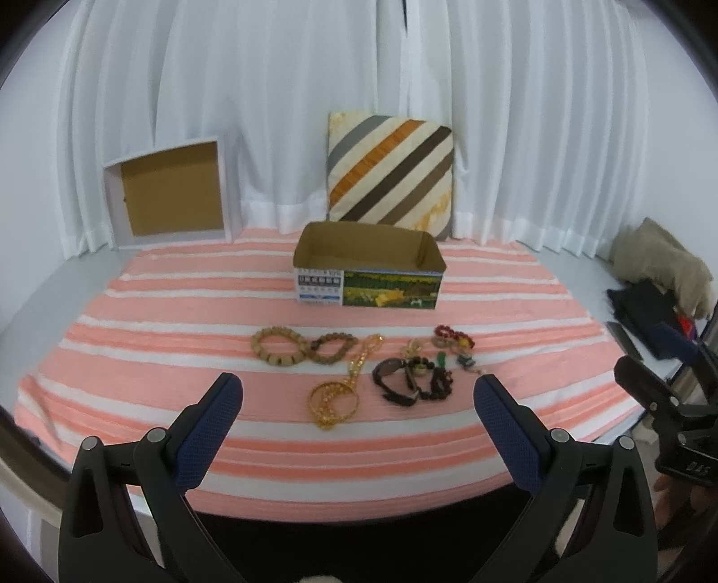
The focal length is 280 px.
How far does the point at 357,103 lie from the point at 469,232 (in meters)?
0.554

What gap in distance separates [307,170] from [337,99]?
0.790 feet

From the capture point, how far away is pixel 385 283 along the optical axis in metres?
0.497

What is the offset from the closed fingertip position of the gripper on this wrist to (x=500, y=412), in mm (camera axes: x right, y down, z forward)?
(51, 6, -48)

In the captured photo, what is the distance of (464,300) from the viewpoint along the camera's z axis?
579 millimetres

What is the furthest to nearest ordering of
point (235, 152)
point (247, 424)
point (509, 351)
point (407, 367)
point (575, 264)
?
point (575, 264) → point (235, 152) → point (509, 351) → point (407, 367) → point (247, 424)

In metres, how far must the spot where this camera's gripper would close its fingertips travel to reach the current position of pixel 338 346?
0.314

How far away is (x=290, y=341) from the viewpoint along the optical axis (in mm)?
437

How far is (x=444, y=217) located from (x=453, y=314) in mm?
403

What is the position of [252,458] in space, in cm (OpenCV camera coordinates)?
(-12.0, 18.8, 26.5)

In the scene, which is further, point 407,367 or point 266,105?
point 266,105

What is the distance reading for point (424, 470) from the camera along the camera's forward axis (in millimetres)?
269

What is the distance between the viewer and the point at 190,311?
470 mm

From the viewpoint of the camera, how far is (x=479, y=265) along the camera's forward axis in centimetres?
73.7

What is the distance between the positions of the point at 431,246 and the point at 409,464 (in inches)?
18.54

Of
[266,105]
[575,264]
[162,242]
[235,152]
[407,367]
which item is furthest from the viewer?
[575,264]

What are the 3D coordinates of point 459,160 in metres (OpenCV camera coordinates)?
(0.327, -0.430, 0.757)

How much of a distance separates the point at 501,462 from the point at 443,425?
9.8 cm

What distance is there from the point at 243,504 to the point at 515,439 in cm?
28.7

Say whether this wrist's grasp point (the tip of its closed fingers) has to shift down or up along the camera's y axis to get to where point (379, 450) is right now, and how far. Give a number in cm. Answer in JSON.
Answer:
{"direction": "down", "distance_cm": 14.7}

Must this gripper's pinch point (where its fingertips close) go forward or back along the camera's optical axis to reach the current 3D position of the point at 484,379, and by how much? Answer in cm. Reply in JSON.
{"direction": "back", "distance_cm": 3.2}

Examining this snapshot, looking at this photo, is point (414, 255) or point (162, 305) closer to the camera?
point (162, 305)

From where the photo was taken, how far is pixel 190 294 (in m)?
0.516

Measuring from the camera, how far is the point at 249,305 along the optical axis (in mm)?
508

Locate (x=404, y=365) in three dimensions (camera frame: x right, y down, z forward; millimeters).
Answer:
(73, 102, 400)

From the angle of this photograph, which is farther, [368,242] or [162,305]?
[368,242]

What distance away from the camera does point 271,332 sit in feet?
1.459
